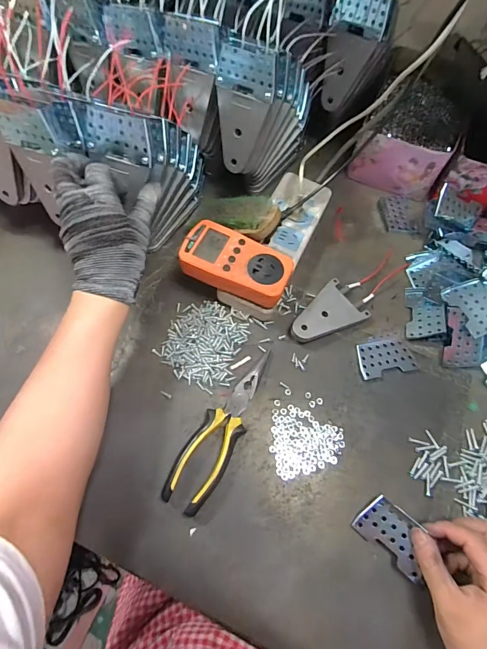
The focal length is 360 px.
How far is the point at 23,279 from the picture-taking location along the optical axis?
49.6 cm

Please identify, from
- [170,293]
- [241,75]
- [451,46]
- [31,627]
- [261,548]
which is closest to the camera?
[31,627]

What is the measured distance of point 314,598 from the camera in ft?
1.13

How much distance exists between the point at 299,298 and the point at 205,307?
12.6cm

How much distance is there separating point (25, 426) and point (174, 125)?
0.34m

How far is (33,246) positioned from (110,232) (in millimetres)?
245

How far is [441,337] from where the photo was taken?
459 millimetres

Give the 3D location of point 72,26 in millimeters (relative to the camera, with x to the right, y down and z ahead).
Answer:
(-205, -357, 429)

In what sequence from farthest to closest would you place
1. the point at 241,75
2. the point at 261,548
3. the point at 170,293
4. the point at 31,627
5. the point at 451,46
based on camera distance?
the point at 451,46 → the point at 170,293 → the point at 241,75 → the point at 261,548 → the point at 31,627

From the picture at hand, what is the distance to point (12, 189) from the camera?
42.5cm

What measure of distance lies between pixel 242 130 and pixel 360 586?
51.4 cm

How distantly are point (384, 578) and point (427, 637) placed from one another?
5.5 cm

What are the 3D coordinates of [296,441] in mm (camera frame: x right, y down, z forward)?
(59, 131, 400)

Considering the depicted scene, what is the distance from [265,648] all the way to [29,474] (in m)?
0.27

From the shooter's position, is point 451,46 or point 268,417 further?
point 451,46

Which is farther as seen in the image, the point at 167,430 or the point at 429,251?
the point at 429,251

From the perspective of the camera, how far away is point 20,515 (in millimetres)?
276

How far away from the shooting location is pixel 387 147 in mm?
506

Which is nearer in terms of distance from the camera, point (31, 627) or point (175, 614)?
point (31, 627)

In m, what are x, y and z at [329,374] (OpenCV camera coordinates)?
(0.105, 0.061, 0.435)

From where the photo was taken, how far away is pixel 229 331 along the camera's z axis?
17.64 inches

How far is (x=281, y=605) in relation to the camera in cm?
34.1

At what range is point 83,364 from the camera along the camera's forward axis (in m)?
0.33
